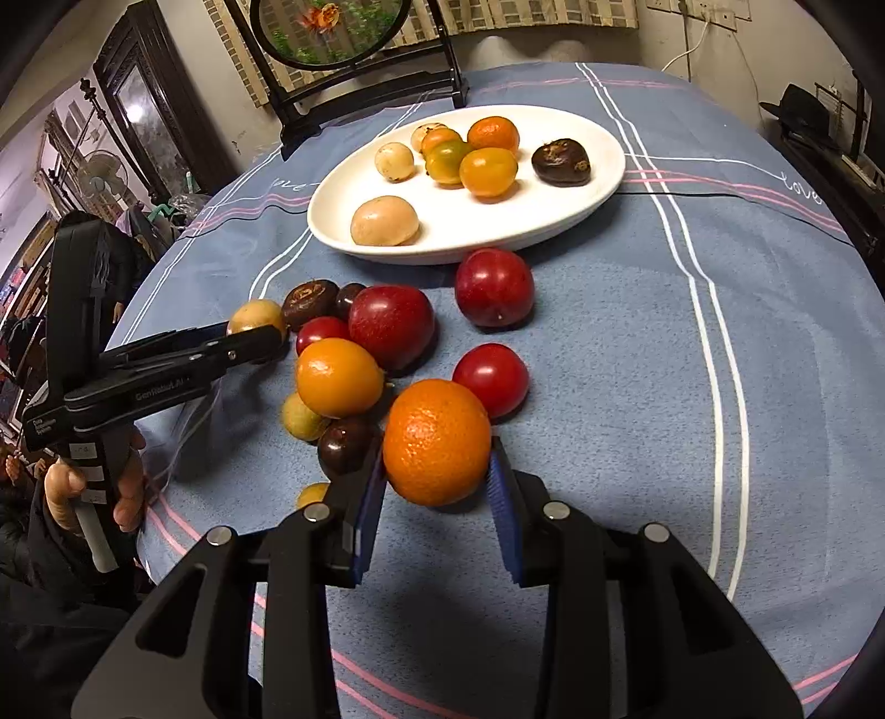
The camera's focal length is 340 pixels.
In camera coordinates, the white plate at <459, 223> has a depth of 8.7in.
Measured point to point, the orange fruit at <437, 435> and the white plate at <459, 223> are 6.6in apart.
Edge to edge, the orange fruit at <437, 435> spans 1.4in.
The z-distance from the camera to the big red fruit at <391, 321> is 5.9in.
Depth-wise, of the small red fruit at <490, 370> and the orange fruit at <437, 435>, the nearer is the orange fruit.
